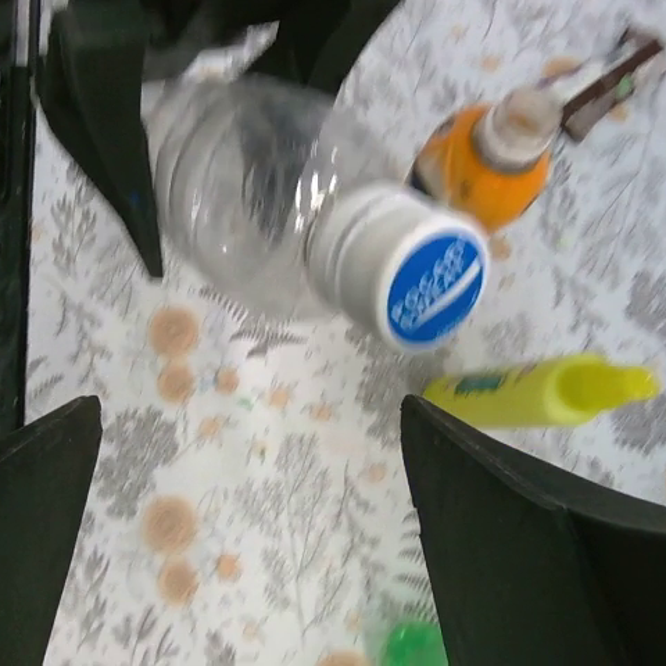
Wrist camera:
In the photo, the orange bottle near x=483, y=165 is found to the right of the gripper.
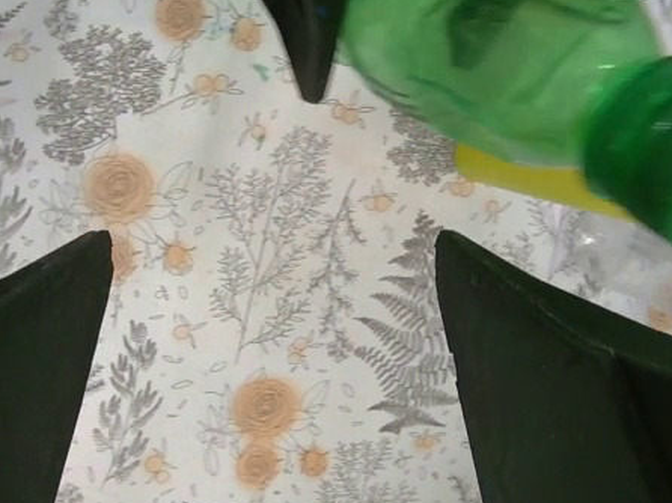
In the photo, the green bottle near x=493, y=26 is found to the right of the gripper.
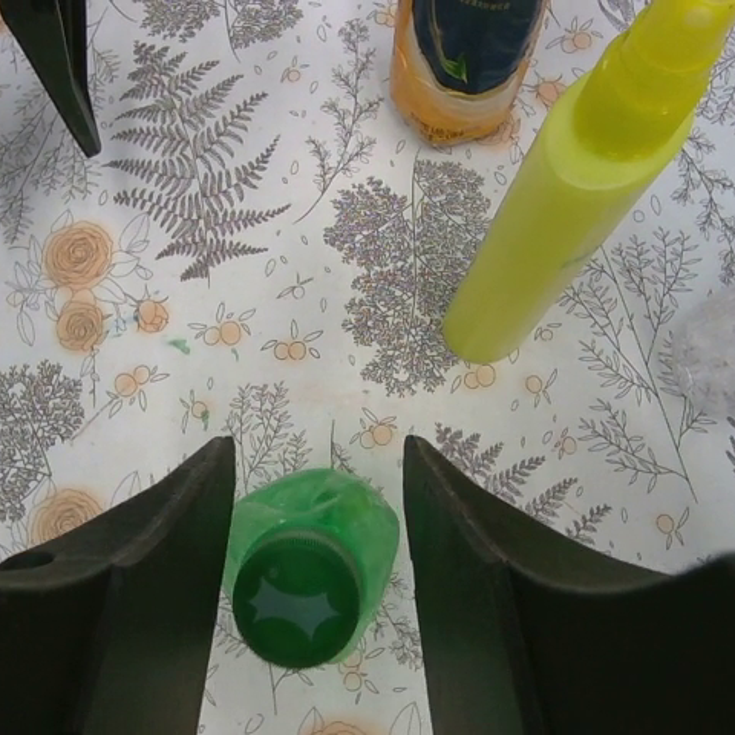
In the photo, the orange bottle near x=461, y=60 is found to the right of the gripper.
